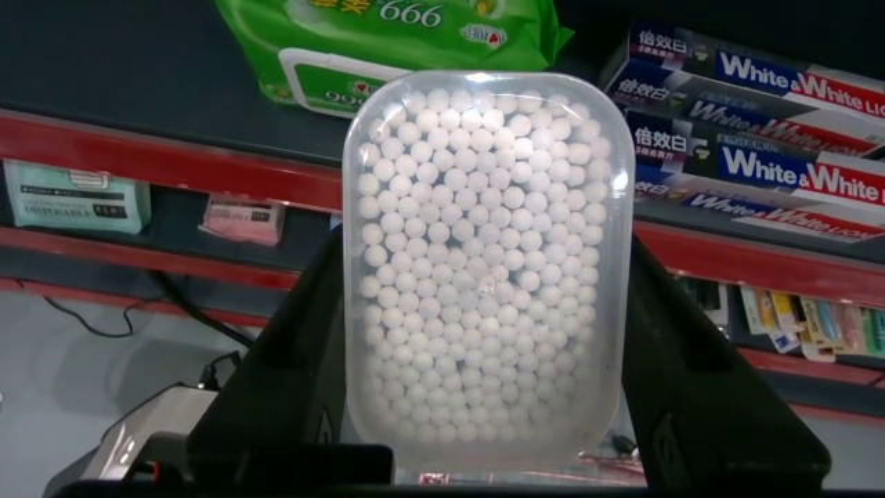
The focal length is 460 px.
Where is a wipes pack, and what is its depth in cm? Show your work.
Position in the image: (327, 47)
Opposite edges: (248, 58), (553, 58)
Size in pixels = 553 - 248 = 305 px
Real size ≈ 19.1 cm
Distance = focal length × real size / size in pixels = 460 × 19.1 / 305 = 28.8 cm
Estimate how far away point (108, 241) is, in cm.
70.7
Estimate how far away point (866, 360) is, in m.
0.772
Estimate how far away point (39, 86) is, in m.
0.338
